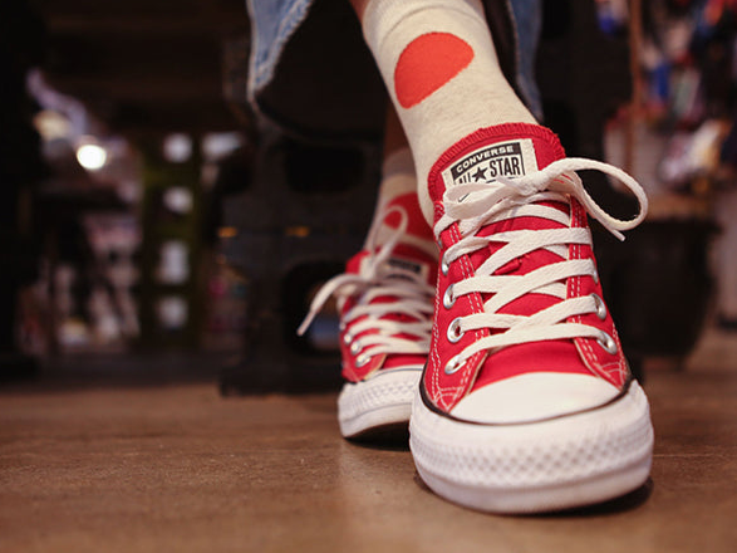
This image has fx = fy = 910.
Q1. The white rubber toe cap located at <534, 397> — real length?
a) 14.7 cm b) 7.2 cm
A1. b) 7.2 cm

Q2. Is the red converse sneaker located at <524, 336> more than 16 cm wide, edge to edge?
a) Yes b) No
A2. b) No

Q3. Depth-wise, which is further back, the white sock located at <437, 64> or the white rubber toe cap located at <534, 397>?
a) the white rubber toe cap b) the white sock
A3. b) the white sock

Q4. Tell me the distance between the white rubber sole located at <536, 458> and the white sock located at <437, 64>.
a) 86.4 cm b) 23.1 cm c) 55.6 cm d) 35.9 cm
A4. b) 23.1 cm

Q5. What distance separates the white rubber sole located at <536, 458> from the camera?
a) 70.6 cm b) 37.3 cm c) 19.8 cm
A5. b) 37.3 cm

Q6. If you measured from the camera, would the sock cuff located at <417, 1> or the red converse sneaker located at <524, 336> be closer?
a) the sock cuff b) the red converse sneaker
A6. b) the red converse sneaker

